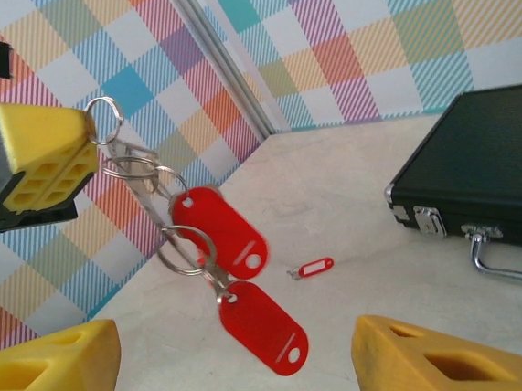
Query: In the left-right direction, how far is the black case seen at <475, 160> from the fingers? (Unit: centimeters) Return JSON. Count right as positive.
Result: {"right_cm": 25.2}
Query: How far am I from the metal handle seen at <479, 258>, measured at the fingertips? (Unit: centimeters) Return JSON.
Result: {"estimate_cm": 34.6}
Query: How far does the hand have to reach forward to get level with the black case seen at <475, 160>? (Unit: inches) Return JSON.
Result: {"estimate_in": 11.1}
